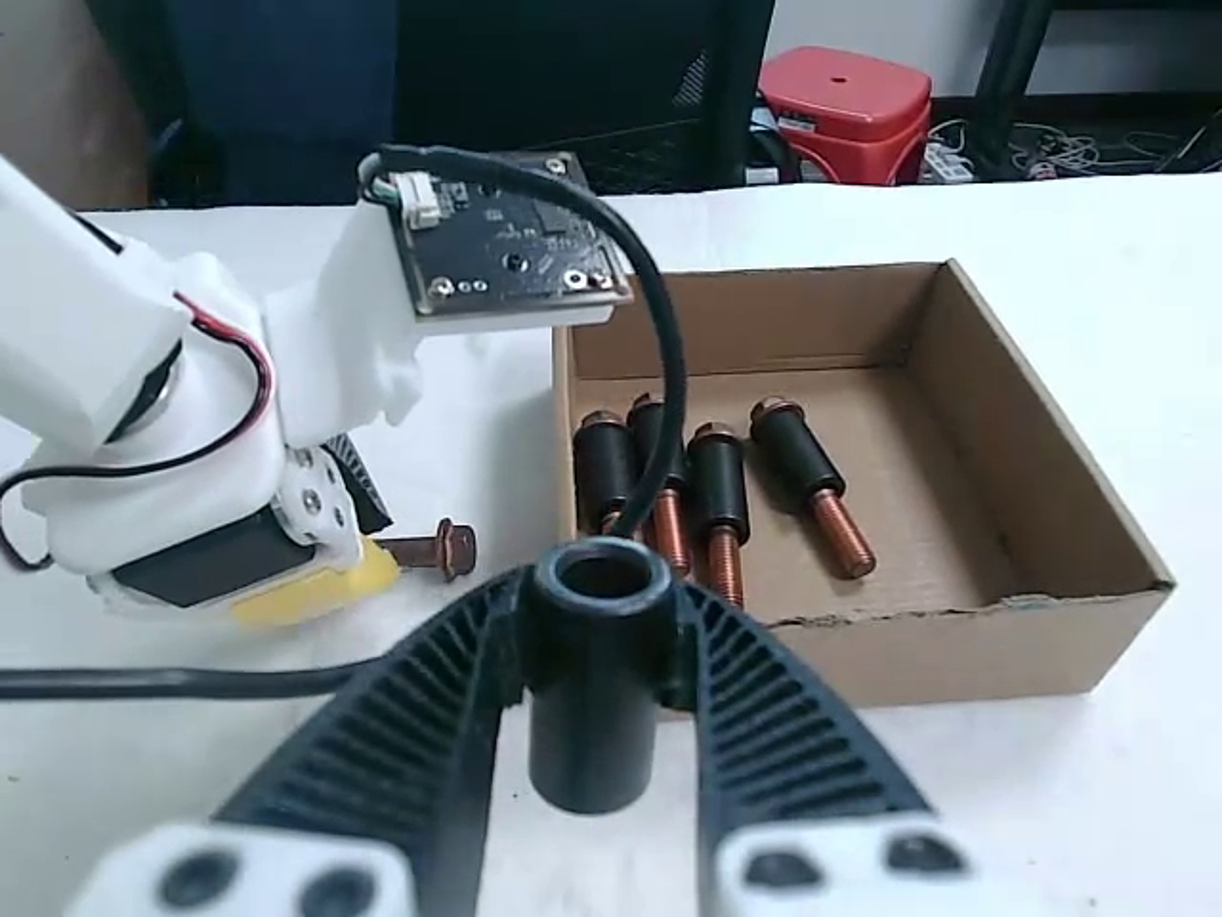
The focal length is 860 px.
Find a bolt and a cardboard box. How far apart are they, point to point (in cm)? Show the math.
Bolt: pixel (447, 549), depth ≈ 26.3 cm
Cardboard box: pixel (1016, 581), depth ≈ 27.2 cm
Gap across the image ≈ 17.8 cm
Depth gap = 27.2 - 26.3 = 0.9 cm
Total distance = √(gap across the image² + depth gap²) = √(17.8² + 0.9²) = 17.8 cm
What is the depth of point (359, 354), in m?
0.158
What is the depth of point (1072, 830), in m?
0.220
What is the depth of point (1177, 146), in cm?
212.9
